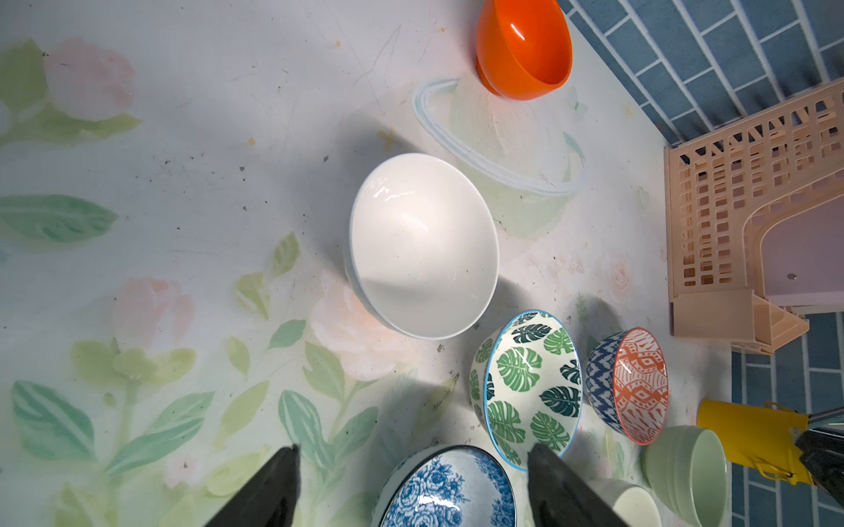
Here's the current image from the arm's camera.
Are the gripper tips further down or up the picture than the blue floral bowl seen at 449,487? Up
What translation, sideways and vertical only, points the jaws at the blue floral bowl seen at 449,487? 3.1 cm to the right; 16.4 cm down
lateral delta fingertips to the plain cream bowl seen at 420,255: 0.6 cm to the right
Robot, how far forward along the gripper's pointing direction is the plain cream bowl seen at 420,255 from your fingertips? Around 17.4 cm
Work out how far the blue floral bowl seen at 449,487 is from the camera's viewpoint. Around 24.4 cm
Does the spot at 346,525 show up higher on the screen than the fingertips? No
